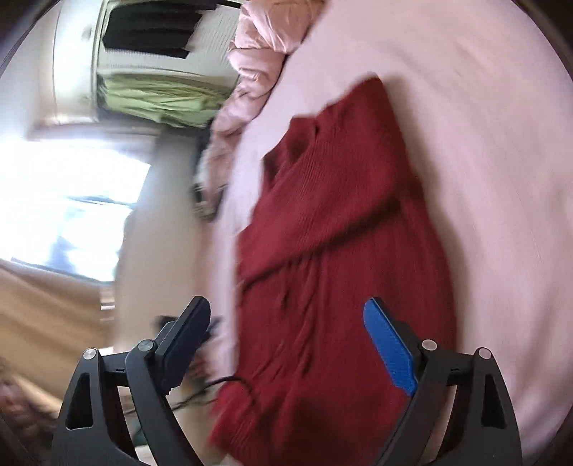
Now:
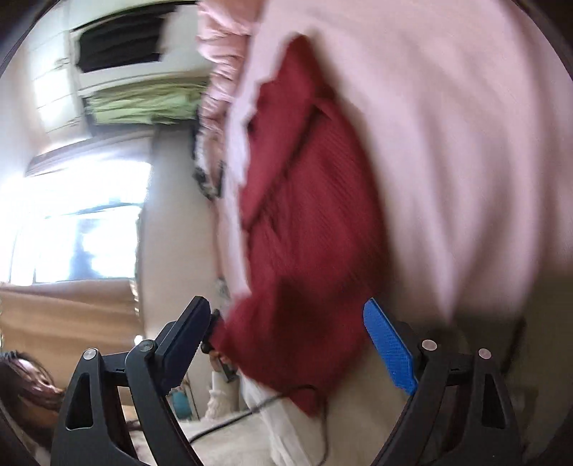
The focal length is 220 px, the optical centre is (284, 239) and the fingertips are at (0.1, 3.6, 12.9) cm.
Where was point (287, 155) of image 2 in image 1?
[329, 236]
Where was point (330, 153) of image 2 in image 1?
[397, 263]
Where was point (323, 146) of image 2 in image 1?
[388, 252]
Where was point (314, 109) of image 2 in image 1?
[393, 204]
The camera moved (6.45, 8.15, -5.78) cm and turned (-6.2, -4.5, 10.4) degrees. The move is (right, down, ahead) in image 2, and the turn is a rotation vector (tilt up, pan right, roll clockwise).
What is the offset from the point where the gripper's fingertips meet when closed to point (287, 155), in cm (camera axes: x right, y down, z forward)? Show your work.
Same point in image 1: (329, 236)
Lens distortion: small
Without the rotation = (329, 236) rotated by (6.2, 4.5, -10.4) degrees = (344, 202)
Disparity in x = 344 - 287 = 57 px
Pixels from centre = 344 - 284 = 60 px
Depth = (focal length * move right - pixels from centre * move ahead) / disparity = (220 * 6.45 - 60 * (-5.78)) / 57 = (1419 - (-346.8)) / 57 = 1765.8 / 57 = 31.0 cm
Right of the camera ≈ 0.3 cm
Down from the camera ≈ -12.6 cm
From the fingertips = (right, down, depth) - fingertips = (0.3, -12.6, 31.0) - (0.1, 3.6, 12.9) = (0.2, -16.2, 18.1) cm
Between the fingers? no
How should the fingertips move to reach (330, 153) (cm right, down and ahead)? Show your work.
Same point in image 1: (397, 263)
Lens distortion: too large to triangulate
Depth by eye ≈ 21.6 cm
Right of the camera ≈ 4.8 cm
Down from the camera ≈ -9.1 cm
From the fingertips = (right, down, depth) - fingertips = (4.8, -9.1, 21.6) - (0.1, 3.6, 12.9) = (4.7, -12.7, 8.7) cm
Between the fingers? no
